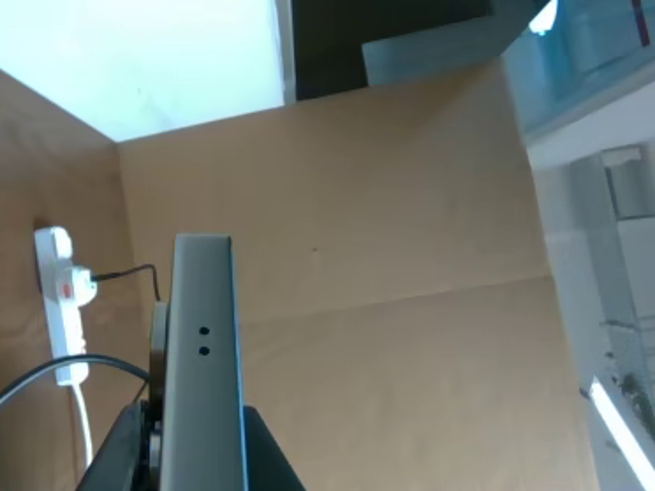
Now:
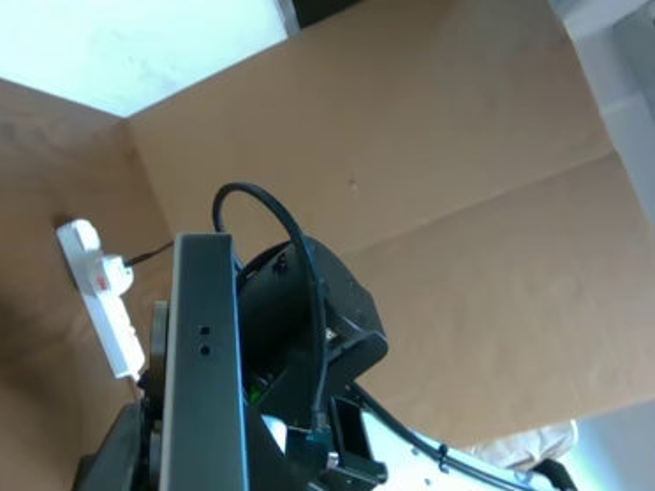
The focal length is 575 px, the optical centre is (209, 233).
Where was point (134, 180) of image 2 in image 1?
[112, 202]
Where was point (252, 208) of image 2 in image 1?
hidden
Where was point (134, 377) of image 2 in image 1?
[74, 387]
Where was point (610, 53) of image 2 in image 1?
[563, 188]
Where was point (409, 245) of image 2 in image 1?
[354, 320]
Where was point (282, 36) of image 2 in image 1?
[279, 102]
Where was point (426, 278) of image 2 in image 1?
[364, 355]
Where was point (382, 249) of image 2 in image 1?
[329, 318]
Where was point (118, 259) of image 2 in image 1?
[87, 272]
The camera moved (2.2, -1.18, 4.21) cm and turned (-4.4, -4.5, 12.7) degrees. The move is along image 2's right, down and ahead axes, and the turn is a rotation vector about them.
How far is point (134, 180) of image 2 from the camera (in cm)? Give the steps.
In image 1: (112, 202)
Lens distortion: small
Corrected for the turn = (112, 202) rotated by (4.4, 4.5, -12.7) degrees = (148, 175)
Parallax in x = 148 - 134 = 14 px
Pixels from centre = 148 - 209 = -61 px
Depth = (focal length * move right - pixels from centre * move ahead) / parallax = (575 * 2.2 - (-61) * 4.21) / 14 = (1265 - (-256.81)) / 14 = 1521.81 / 14 = 108.7 cm
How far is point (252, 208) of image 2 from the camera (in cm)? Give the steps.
In image 1: hidden, so can't triangulate
Depth by eye ~ 109.9 cm
